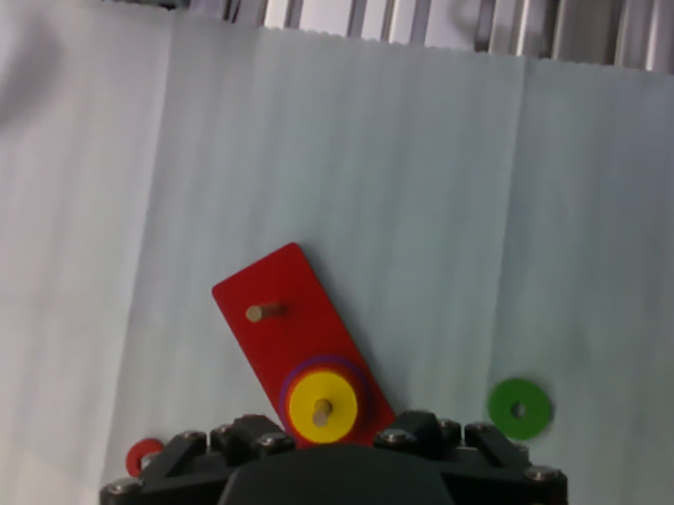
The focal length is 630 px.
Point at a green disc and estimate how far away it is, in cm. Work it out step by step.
Location: (520, 408)
Edge pixels: (497, 385), (542, 431)
Size in the image = sqrt((542 - 497)^2 + (431 - 385)^2) = 64 px
Physical size: about 3.6 cm
Depth = focal length * physical size / size in the image = 630 * 3.6 / 64 = 35.4 cm
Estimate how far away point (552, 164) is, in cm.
38.3
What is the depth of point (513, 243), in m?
0.38
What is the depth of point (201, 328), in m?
0.38
